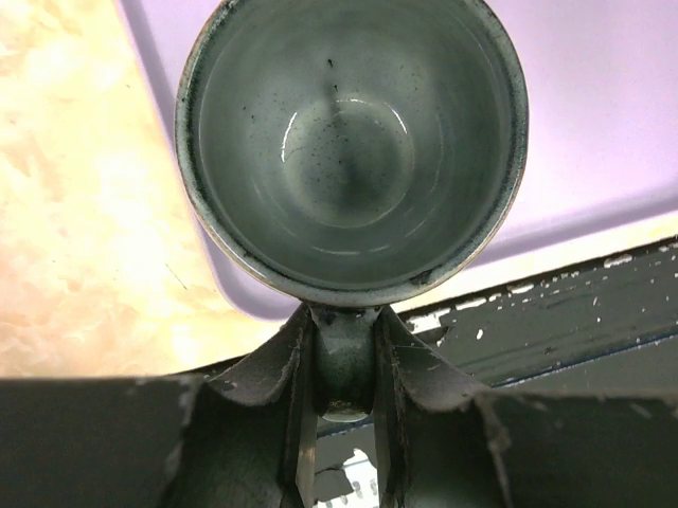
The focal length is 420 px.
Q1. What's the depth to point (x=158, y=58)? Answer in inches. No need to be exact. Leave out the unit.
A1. 8

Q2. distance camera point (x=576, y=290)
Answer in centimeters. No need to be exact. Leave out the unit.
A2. 26

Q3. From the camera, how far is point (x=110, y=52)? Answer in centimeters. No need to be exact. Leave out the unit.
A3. 21

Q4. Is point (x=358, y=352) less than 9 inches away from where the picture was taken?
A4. yes

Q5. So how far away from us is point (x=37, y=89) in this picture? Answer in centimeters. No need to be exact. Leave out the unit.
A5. 21

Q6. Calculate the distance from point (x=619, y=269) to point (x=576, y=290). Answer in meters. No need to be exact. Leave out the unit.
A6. 0.03

